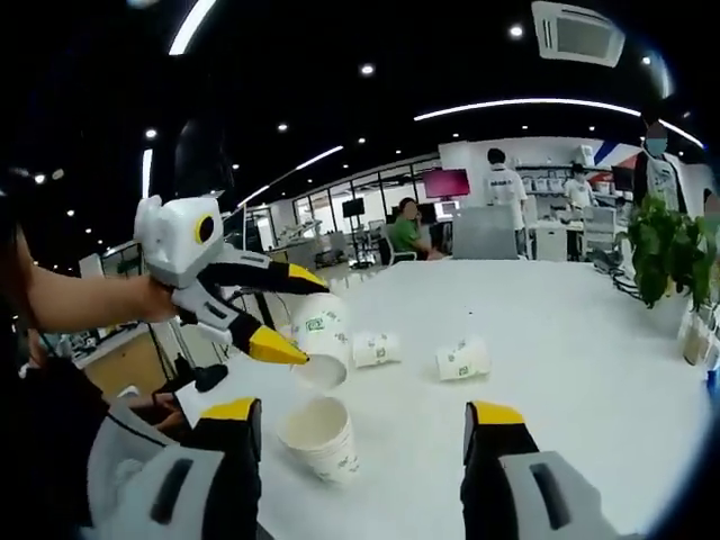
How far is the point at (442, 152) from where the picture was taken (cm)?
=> The point at (442, 152) sits 435.1 cm from the camera.
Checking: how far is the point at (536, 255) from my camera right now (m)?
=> The camera sees the point at (536, 255) at a depth of 2.178 m.
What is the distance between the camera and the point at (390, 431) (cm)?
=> In this image, the depth of the point at (390, 431) is roughly 27.8 cm.
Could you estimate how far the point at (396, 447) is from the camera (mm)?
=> In this image, the depth of the point at (396, 447) is roughly 250 mm.
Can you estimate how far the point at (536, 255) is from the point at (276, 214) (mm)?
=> The distance of the point at (276, 214) from the point at (536, 255) is about 5451 mm.
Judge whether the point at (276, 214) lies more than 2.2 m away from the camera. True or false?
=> True.
